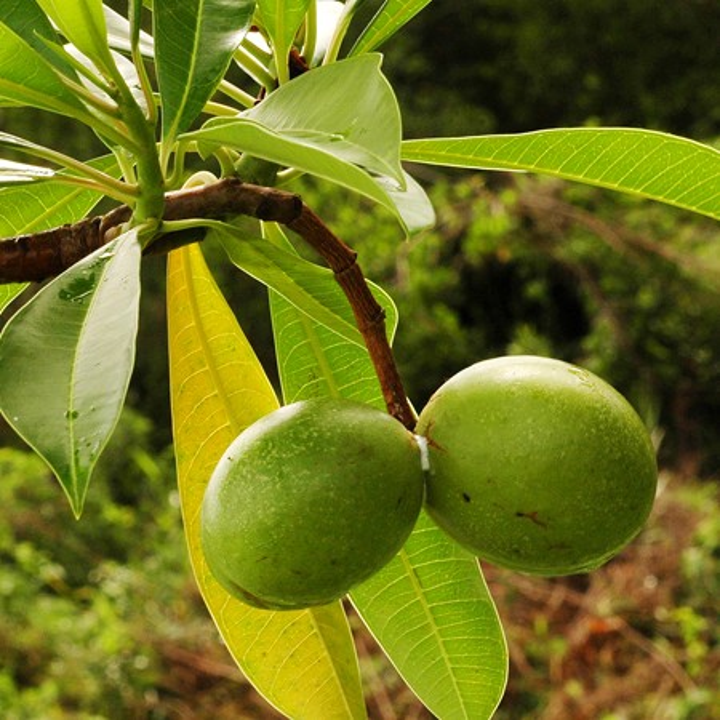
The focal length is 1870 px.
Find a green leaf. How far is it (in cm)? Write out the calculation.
Position in the image: (428, 567)
Endpoints: (269, 226), (480, 716)
Size in the image = sqrt((480 - 269)**2 + (716 - 226)**2) = 533 px
Physical size ~ 19.2 cm
Distance from the camera = focal length * physical size / size in the image = 1870 * 19.2 / 533 = 67.4 cm
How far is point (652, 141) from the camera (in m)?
0.613
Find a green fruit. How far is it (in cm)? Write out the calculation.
Position in the image: (538, 466)
Endpoints: (426, 408), (644, 520)
Size in the image = sqrt((644 - 426)**2 + (520 - 408)**2) = 245 px
Physical size ~ 7.4 cm
Distance from the camera = focal length * physical size / size in the image = 1870 * 7.4 / 245 = 56.5 cm
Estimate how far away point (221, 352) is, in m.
0.706
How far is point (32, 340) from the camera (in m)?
0.536
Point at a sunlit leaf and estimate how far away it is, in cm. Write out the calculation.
Position in the image: (309, 162)
Endpoints: (207, 124), (431, 213)
Size in the image = sqrt((431 - 207)**2 + (213 - 124)**2) = 241 px
Physical size ~ 6.6 cm
Distance from the camera = focal length * physical size / size in the image = 1870 * 6.6 / 241 = 51.2 cm
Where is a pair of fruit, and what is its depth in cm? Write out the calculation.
Position in the image: (460, 463)
Endpoints: (204, 520), (652, 447)
Size in the image = sqrt((652 - 204)**2 + (520 - 447)**2) = 454 px
Physical size ~ 13.7 cm
Distance from the camera = focal length * physical size / size in the image = 1870 * 13.7 / 454 = 56.4 cm
